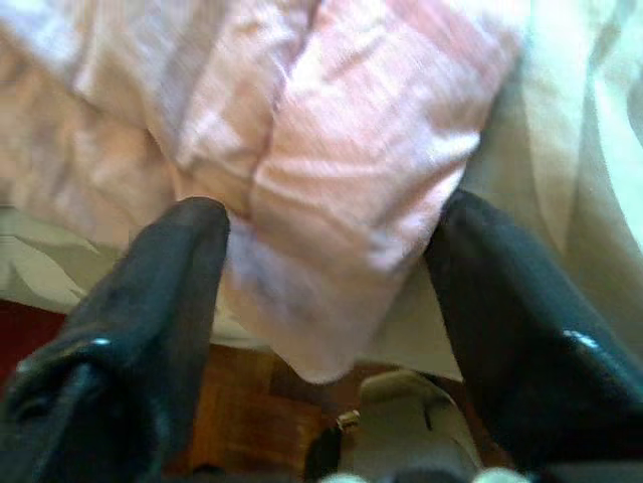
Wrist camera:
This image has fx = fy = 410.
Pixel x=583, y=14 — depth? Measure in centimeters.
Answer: Approx. 8.0 cm
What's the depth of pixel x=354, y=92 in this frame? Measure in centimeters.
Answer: Approx. 8.1 cm
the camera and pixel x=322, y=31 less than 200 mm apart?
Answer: Yes
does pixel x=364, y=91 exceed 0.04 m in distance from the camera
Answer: Yes
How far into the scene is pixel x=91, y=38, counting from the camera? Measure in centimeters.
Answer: Approx. 8.6 cm
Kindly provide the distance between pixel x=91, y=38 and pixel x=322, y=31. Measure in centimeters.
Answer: Approx. 5.0 cm
